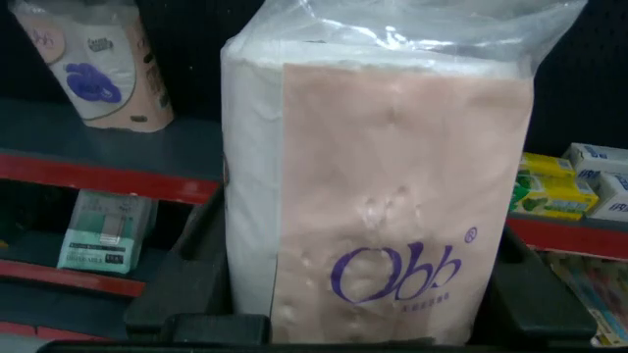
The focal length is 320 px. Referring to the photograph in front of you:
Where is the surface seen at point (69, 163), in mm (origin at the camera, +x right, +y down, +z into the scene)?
(-367, -22, 484)

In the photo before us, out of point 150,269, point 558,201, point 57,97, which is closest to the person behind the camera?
point 558,201

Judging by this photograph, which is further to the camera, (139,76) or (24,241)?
(24,241)

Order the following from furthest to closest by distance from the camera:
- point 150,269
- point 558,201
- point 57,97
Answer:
1. point 150,269
2. point 57,97
3. point 558,201

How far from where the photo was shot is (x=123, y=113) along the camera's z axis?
52.0 cm

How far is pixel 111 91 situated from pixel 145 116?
0.059 meters

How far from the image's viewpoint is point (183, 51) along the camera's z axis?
53.2 cm

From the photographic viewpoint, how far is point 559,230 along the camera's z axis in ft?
1.338

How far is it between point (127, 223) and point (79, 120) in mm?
366

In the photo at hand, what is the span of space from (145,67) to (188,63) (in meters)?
0.074

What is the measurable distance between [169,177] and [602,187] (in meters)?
0.585

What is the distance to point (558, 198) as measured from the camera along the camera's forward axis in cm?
38.9

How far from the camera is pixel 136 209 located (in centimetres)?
85.5

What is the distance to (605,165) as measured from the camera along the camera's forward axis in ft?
1.398

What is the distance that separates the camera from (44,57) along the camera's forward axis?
0.452 meters

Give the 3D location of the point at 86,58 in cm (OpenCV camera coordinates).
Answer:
(-31.7, -16.9, 45.1)

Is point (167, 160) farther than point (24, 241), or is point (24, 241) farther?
point (24, 241)

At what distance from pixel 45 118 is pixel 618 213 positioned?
0.885 metres

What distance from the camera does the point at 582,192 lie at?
15.40 inches

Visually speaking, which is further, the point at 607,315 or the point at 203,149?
the point at 607,315

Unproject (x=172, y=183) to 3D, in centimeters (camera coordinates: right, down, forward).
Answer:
(-20.7, 0.9, 47.7)

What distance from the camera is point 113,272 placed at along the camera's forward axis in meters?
0.813

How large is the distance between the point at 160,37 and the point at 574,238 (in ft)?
2.186
